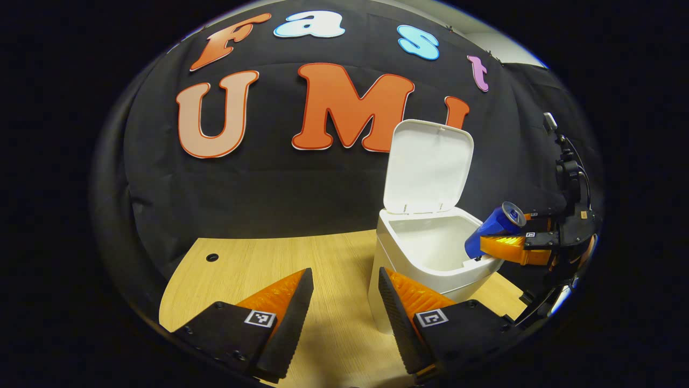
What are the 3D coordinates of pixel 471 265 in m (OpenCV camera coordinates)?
(0.172, 0.107, 0.164)

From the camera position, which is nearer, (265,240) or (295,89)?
(295,89)

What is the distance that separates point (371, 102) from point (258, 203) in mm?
508

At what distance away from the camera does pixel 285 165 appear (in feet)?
1.55

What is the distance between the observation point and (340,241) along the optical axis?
0.65 meters

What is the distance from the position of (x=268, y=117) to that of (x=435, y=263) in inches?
25.24

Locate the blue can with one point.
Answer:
[495,229]

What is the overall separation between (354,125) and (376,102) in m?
0.12

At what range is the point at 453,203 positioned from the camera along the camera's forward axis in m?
0.35

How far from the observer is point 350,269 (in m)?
0.52

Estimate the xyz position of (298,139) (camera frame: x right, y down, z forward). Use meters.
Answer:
(-0.130, -0.179, 0.447)

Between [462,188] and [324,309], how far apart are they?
1.604 ft

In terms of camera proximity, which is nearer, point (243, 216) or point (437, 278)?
point (437, 278)

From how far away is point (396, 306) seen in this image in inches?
3.30

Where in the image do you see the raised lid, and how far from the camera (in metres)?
[428, 167], 0.303 metres

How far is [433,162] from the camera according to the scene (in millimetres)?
299

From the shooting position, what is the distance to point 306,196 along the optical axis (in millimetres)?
538

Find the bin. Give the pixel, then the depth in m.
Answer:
(430, 253), 0.396 m

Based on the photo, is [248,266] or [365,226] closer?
[248,266]

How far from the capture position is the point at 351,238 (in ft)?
2.20

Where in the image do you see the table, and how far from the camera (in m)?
[242, 269], 0.442 m
